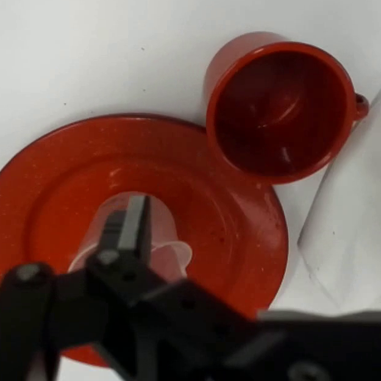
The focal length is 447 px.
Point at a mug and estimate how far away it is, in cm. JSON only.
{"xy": [285, 112], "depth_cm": 33.5}
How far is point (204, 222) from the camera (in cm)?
37.1
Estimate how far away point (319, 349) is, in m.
0.088
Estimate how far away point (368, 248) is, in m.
0.372
